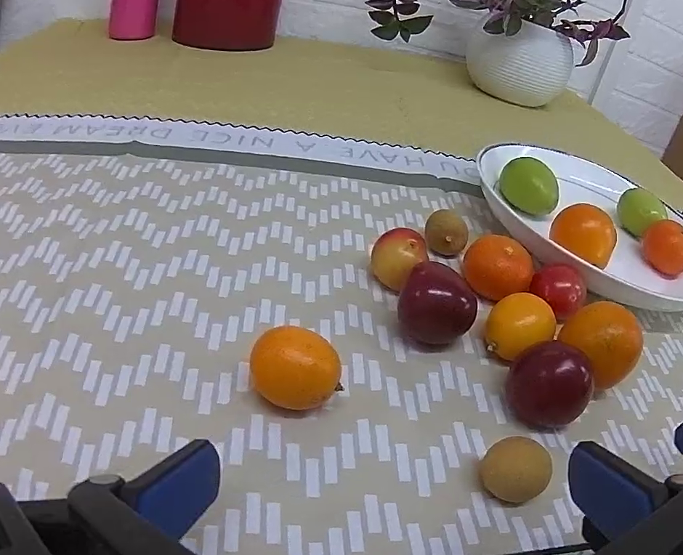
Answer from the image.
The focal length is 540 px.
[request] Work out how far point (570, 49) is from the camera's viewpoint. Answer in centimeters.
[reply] 61.6cm
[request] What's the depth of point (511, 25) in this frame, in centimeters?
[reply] 56.0cm
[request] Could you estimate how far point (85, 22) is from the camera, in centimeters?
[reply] 65.2cm
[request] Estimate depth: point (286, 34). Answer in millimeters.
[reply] 725mm
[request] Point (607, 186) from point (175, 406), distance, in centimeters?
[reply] 38.9cm
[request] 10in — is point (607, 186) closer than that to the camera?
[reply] no
